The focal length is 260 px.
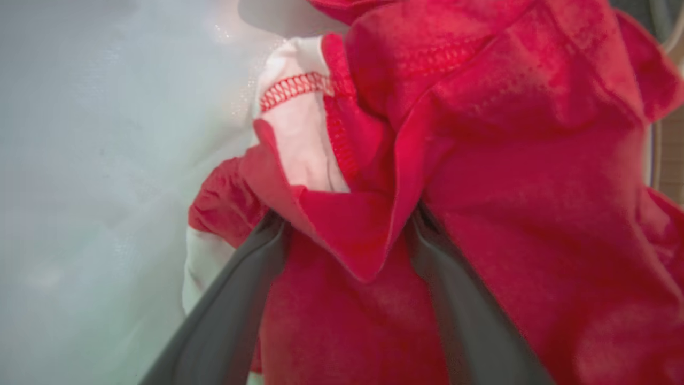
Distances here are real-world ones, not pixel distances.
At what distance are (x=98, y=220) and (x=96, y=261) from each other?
0.02 meters

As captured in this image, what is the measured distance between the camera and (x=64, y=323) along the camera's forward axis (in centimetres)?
9.7

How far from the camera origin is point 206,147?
0.12 metres

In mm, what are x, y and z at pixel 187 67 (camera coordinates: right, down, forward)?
(-69, -52, 112)

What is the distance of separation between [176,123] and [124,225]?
1.96 inches

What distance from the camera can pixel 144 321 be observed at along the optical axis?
4.43 inches

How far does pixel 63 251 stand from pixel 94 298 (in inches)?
0.92

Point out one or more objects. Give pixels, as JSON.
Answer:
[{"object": "red clothing", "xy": [507, 186]}]

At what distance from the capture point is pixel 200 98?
11.7cm

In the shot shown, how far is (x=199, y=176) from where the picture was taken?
0.393 feet

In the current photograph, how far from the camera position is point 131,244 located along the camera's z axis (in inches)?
4.31

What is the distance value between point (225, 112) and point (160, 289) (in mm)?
87

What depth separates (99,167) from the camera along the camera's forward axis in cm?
10.2

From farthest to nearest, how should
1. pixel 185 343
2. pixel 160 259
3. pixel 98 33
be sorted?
pixel 160 259, pixel 98 33, pixel 185 343

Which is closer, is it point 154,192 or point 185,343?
point 185,343

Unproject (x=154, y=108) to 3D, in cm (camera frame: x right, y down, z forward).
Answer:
(-8.1, -3.2, 10.9)

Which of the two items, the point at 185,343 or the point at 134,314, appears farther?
the point at 134,314

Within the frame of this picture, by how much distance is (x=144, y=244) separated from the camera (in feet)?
0.37
